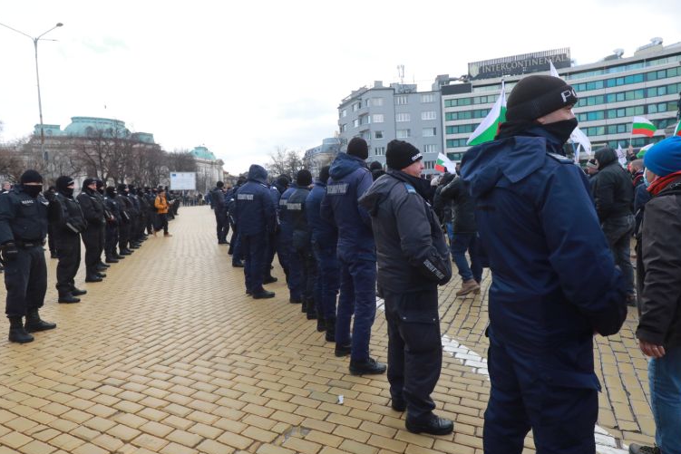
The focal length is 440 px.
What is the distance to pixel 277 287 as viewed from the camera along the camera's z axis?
851 centimetres

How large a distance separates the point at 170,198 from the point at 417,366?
81.6ft

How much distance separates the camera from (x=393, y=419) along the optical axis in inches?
143

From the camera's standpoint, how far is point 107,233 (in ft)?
39.8

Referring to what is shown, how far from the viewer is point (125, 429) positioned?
11.7 ft

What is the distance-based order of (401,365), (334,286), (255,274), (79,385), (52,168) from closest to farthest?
1. (401,365)
2. (79,385)
3. (334,286)
4. (255,274)
5. (52,168)

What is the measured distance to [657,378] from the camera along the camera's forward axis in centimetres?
282

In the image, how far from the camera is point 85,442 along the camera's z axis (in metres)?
3.39

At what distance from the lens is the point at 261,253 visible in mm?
7590

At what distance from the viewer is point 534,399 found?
6.68 feet

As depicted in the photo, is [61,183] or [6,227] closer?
[6,227]

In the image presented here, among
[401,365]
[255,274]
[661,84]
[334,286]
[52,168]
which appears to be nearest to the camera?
[401,365]

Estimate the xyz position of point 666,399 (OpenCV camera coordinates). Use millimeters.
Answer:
(1983, 1041, 2793)

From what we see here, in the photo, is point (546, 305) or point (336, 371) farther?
point (336, 371)

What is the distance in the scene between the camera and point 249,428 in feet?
11.6

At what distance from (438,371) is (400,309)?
53 cm

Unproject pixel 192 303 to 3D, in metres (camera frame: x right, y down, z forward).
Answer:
(-2.51, 1.28, 7.55)

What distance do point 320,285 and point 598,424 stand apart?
10.7 ft

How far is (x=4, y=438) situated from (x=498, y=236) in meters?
3.93

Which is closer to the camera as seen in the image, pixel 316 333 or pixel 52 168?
pixel 316 333

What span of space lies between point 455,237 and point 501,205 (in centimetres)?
550

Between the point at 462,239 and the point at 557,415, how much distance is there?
5.61m

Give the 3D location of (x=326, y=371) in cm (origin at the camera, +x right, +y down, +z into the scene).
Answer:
(-14, 146, 461)
